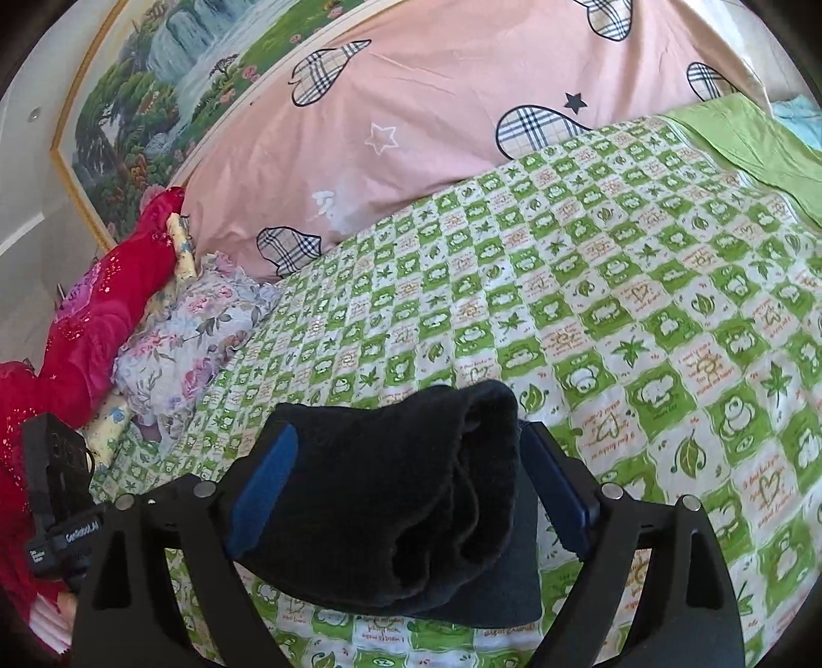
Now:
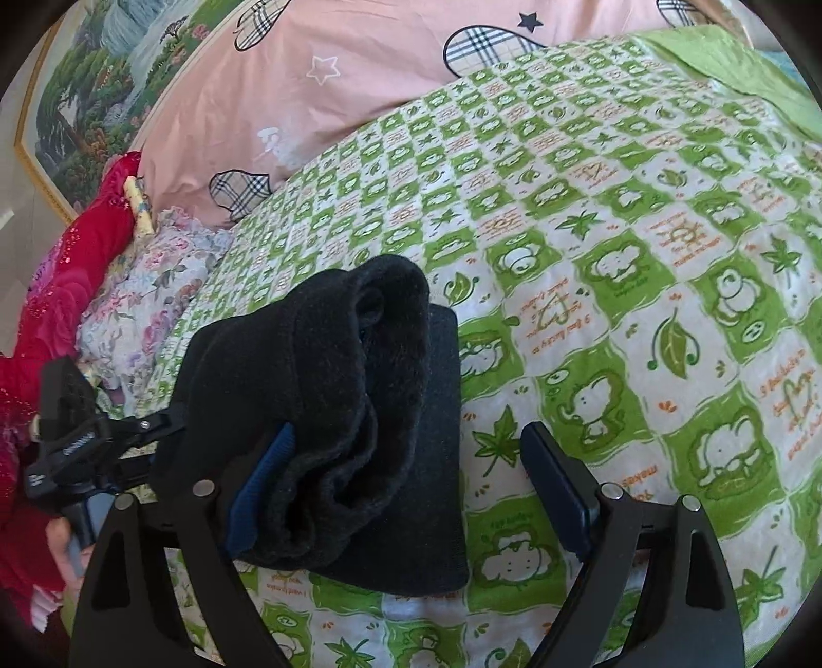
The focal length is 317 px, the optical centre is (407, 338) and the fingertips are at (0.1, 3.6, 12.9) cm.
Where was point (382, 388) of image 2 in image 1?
[482, 478]
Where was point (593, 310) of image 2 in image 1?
[637, 428]
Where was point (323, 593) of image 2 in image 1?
[421, 637]
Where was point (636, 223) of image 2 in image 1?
[672, 354]
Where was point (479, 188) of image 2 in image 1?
[539, 292]
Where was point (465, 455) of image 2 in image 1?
[540, 529]
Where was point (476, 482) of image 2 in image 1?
[547, 549]
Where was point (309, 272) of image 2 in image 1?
[377, 354]
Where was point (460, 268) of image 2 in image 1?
[532, 381]
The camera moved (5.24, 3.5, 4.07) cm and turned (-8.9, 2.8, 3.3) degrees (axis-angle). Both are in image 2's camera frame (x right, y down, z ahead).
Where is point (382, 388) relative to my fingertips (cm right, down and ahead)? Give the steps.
In image 1: (482, 478)
Lens distortion: too large to triangulate
Depth by eye ≈ 11.7 cm
Right of the camera = (x - centre x) * depth / focal length = (382 - 407) * 11.7 / 317 = -0.9 cm
Down from the camera = (y - centre y) * depth / focal length = (388 - 338) * 11.7 / 317 = 1.8 cm
Offset = (right, down, depth) - fingertips = (-0.9, 1.8, 11.7) - (0.1, 3.6, 12.9) = (-1.0, -1.8, -1.2) cm
Between the fingers? no
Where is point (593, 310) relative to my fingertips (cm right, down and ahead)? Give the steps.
In image 1: (637, 428)
Lens distortion: too large to triangulate
Depth by eye ≈ 12.1 cm
Right of the camera ≈ 8.1 cm
Down from the camera ≈ -1.3 cm
Offset = (right, down, depth) - fingertips = (8.1, -1.3, 12.1) - (0.1, 3.6, 12.9) = (8.0, -4.9, -0.8) cm
Between the fingers? no
